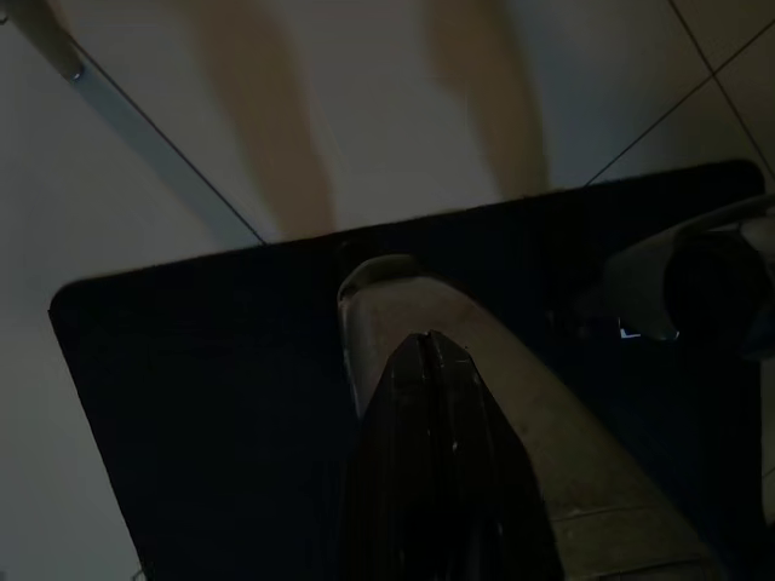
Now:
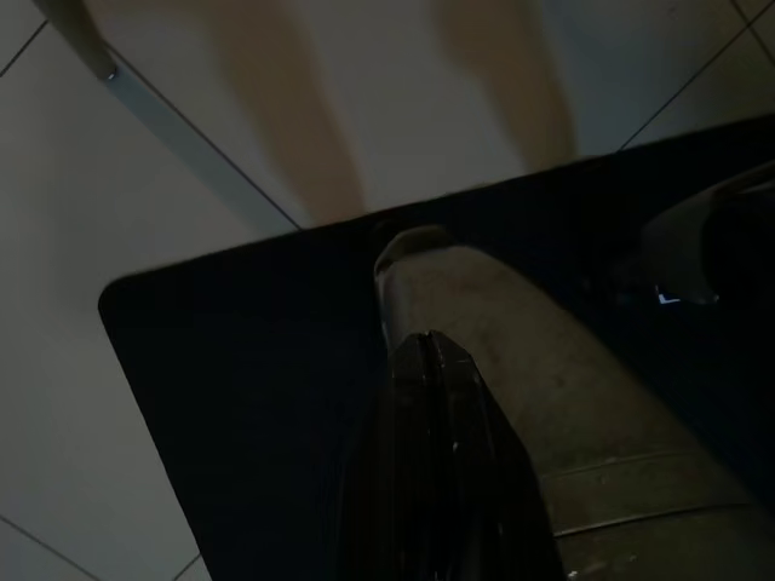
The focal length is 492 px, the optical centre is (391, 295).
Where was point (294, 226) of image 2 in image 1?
[259, 240]
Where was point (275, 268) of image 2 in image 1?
[237, 280]
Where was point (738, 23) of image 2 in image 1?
[703, 72]
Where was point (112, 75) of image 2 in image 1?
[77, 75]
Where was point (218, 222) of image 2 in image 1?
[181, 230]
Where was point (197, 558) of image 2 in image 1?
[140, 573]
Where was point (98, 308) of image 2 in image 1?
[49, 311]
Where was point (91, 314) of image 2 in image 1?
[41, 318]
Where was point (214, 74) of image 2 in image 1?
[186, 81]
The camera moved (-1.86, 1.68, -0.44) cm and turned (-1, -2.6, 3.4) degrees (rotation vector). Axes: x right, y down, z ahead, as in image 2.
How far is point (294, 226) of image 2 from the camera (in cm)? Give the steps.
In image 1: (259, 240)
Lens distortion: small
With the camera's turn undone = (259, 240) rotated by (1, 2.6, -3.4) degrees = (279, 239)
Shift in x = 279 - 294 = -15 px
Pixels from centre = 279 - 391 = -112 px
Depth = (focal length * move right - pixels from centre * move ahead) / shift = (492 * (-1.86) - (-112) * (-0.44)) / (-15) = (-915.12 - 49.28) / (-15) = -964.4 / (-15) = 64.3 cm
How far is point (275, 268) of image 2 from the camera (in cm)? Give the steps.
In image 1: (237, 280)
Lens distortion: small
With the camera's turn undone = (237, 280) rotated by (1, 2.6, -3.4) degrees = (260, 280)
Shift in x = 260 - 275 = -15 px
Pixels from centre = 260 - 391 = -131 px
Depth = (focal length * move right - pixels from centre * move ahead) / shift = (492 * (-1.86) - (-131) * (-0.44)) / (-15) = (-915.12 - 57.64) / (-15) = -972.76 / (-15) = 64.9 cm
